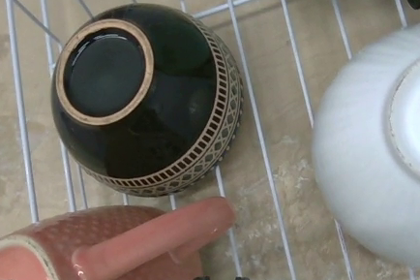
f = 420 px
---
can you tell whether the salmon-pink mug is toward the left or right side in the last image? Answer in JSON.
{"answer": "left"}
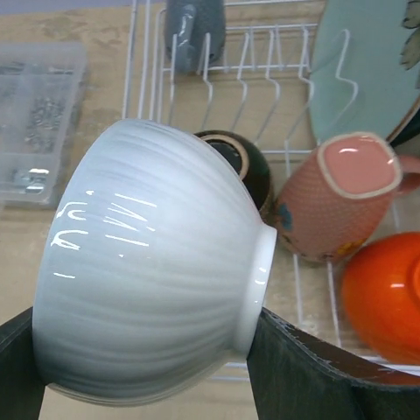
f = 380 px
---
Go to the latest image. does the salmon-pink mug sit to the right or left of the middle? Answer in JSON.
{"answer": "right"}
